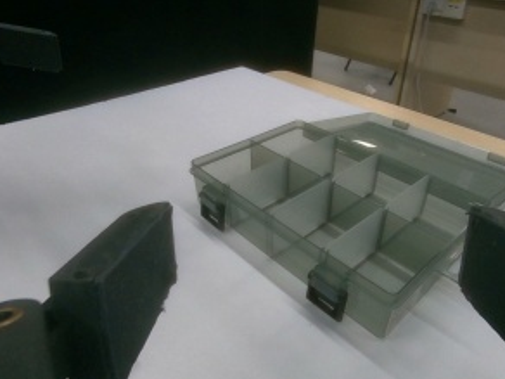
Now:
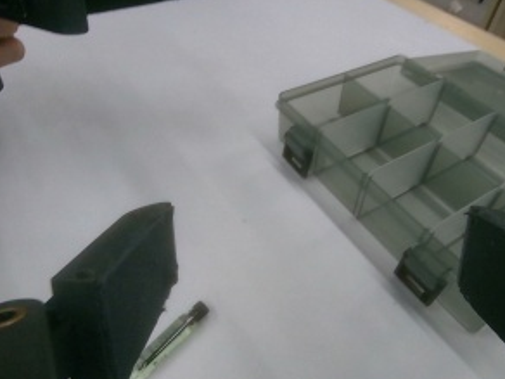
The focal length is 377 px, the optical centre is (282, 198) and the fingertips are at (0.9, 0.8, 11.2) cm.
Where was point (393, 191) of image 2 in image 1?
[301, 229]
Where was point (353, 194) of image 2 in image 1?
[263, 236]
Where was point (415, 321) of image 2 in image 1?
[330, 336]
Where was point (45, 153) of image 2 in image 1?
out of view
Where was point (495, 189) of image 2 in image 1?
[379, 210]
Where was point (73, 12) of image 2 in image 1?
out of view
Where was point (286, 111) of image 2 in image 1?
[199, 175]
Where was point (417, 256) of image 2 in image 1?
[320, 276]
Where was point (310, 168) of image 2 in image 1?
[226, 221]
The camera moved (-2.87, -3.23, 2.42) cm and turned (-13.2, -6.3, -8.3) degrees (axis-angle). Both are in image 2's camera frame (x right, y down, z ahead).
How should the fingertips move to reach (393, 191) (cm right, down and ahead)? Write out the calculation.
Same point in image 1: (301, 229)
Lens distortion: small
Without the rotation = (301, 229) rotated by (13.2, 6.3, 8.3) degrees = (345, 147)
Parallax in x = 345 - 393 = -48 px
Pixels from centre = 345 - 282 = 63 px
Depth = (focal length * move right - pixels from centre * move ahead) / parallax = (377 * (-2.87) - 63 * 2.42) / (-48) = (-1081.99 - 152.46) / (-48) = -1234.45 / (-48) = 25.7 cm
Right of the camera = (x - centre x) * depth / focal length = (393 - 282) * 25.7 / 377 = 7.6 cm
Down from the camera = (y - centre y) * depth / focal length = (191 - 198) * 25.7 / 377 = -0.5 cm
Offset = (right, down, depth) - fingertips = (7.6, -0.5, 25.7) - (0.9, 0.8, 11.2) = (6.7, -1.3, 14.5) cm
If I closed now, would that point be between the fingertips? no
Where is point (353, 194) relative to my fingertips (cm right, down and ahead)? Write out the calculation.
Same point in image 1: (263, 236)
Lens distortion: small
Without the rotation = (263, 236) rotated by (13.2, 6.3, 8.3) degrees = (306, 149)
Parallax in x = 306 - 353 = -47 px
Pixels from centre = 306 - 282 = 24 px
Depth = (focal length * move right - pixels from centre * move ahead) / parallax = (377 * (-2.87) - 24 * 2.42) / (-47) = (-1081.99 - 58.08) / (-47) = -1140.07 / (-47) = 24.3 cm
Right of the camera = (x - centre x) * depth / focal length = (353 - 282) * 24.3 / 377 = 4.6 cm
Down from the camera = (y - centre y) * depth / focal length = (194 - 198) * 24.3 / 377 = -0.3 cm
Offset = (right, down, depth) - fingertips = (4.6, -0.3, 24.3) - (0.9, 0.8, 11.2) = (3.7, -1.1, 13.1) cm
If I closed now, would that point be between the fingertips? no
